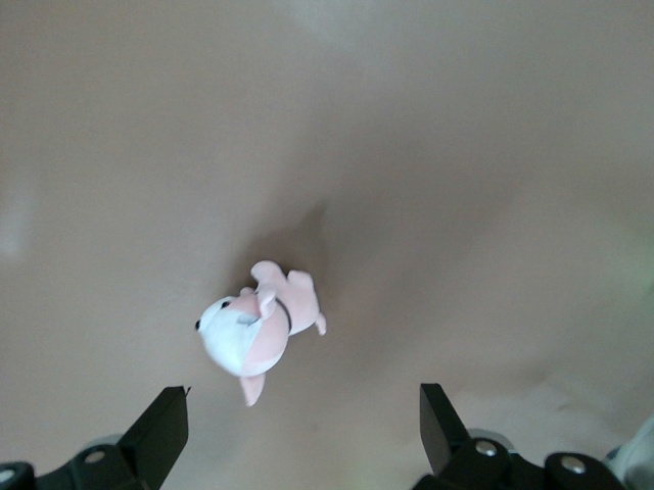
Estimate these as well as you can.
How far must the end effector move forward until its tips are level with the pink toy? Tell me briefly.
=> 0.297 m more.
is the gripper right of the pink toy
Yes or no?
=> Yes
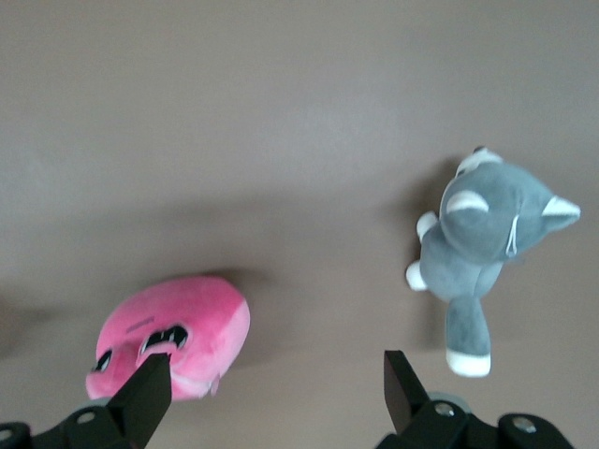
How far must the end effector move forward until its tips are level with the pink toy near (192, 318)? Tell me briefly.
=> 0.226 m more.
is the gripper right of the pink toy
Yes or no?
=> Yes
